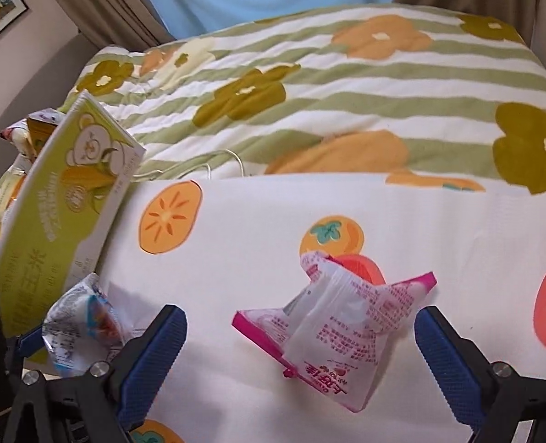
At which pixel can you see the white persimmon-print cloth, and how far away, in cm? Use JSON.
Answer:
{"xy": [278, 220], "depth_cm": 24.4}

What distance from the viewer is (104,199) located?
30.3 centimetres

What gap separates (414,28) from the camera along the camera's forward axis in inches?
24.97

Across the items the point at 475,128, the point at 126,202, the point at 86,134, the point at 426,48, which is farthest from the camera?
the point at 426,48

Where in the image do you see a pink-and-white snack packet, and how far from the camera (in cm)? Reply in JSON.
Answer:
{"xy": [338, 325], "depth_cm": 13.1}

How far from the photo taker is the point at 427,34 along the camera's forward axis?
0.605 meters

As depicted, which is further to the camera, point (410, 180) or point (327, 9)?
point (327, 9)

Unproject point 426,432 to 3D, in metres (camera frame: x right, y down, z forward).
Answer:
(0.094, 0.135, 0.122)

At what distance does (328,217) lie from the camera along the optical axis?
230 mm

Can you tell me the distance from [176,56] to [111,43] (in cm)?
65.3

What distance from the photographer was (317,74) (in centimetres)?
64.8

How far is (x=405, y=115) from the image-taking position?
0.499m

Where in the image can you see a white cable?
(239, 160)

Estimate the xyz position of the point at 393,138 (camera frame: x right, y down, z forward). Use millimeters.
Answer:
(224, -159, 481)

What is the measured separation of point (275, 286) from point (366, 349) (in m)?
0.093

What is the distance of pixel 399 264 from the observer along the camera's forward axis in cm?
18.5

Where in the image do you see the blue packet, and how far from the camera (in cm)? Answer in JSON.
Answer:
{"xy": [82, 325], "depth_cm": 17.1}

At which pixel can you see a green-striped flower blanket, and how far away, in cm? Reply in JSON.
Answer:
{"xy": [343, 92], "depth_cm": 58.4}

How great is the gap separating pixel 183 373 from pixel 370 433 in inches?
5.96

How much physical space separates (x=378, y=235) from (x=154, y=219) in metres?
0.235

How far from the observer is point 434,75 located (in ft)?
1.716

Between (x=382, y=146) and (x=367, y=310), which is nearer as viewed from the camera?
(x=367, y=310)
